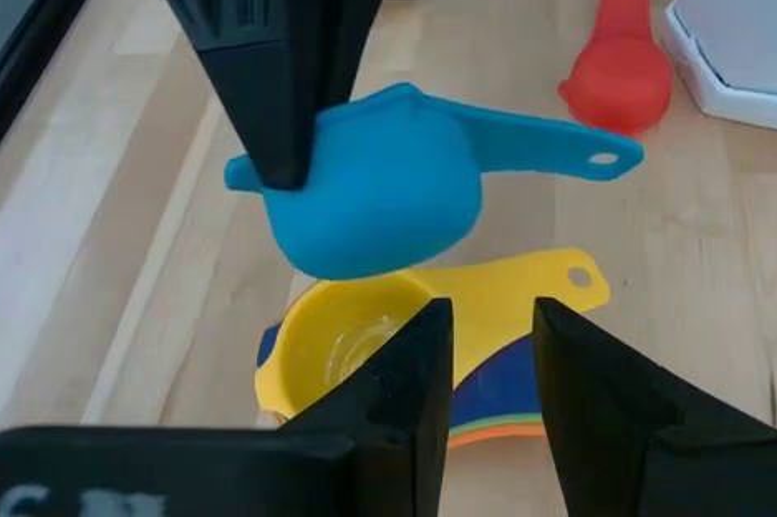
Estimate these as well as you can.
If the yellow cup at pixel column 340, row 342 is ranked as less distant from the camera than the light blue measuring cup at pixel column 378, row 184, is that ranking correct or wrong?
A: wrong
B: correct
A
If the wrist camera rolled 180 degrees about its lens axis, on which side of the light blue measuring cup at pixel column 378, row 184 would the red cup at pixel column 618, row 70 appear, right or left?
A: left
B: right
A
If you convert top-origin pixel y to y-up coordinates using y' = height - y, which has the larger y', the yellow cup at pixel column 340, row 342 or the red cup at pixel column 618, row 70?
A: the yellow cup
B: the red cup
B
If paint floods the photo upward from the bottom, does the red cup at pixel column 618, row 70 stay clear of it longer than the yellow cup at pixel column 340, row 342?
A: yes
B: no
A
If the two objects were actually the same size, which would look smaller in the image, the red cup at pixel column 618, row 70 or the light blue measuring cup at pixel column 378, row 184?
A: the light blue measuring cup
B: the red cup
B
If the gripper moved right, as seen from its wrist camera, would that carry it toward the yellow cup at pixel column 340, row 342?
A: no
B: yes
A
